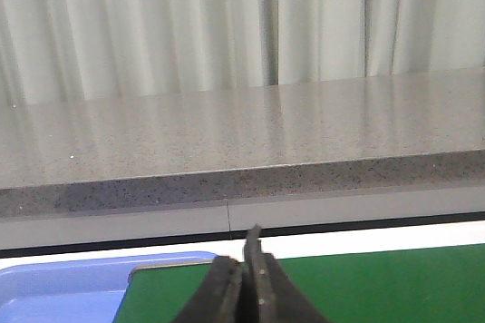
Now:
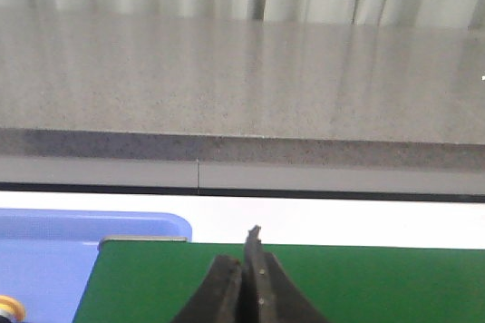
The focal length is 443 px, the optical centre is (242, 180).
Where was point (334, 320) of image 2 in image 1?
[394, 320]
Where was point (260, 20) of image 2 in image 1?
[275, 85]
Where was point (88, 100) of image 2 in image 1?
[115, 157]
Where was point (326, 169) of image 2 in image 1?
[361, 194]
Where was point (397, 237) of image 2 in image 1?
hidden
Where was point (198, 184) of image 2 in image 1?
[230, 227]
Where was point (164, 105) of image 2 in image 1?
[188, 153]
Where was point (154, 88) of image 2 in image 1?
[178, 142]
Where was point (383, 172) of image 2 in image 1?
[421, 192]
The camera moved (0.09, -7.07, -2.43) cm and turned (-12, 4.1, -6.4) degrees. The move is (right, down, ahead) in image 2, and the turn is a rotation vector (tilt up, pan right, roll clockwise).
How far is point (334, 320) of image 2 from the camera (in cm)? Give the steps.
Match in image 1: (394, 320)
Lens distortion: small
Without the rotation = (394, 320) rotated by (12, -4.1, 6.4) degrees = (343, 234)
Disparity in y = 234 - 320 = -86 px
Pixels from centre = 234 - 180 = 54 px
Depth = (focal length * move down - pixels from centre * move ahead) / disparity = (443 * (-7.07) - 54 * (-2.43)) / (-86) = (-3132.01 - (-131.22)) / (-86) = -3000.79 / (-86) = 34.9 cm
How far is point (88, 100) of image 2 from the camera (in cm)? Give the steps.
Match in image 1: (115, 157)
Lens distortion: small
Without the rotation = (115, 157) rotated by (12, -4.1, 6.4) degrees = (83, 43)
Disparity in y = 43 - 100 = -57 px
Pixels from centre = 43 - 180 = -137 px
Depth = (focal length * move down - pixels from centre * move ahead) / disparity = (443 * (-7.07) - (-137) * (-2.43)) / (-57) = (-3132.01 - 332.91) / (-57) = -3464.92 / (-57) = 60.8 cm
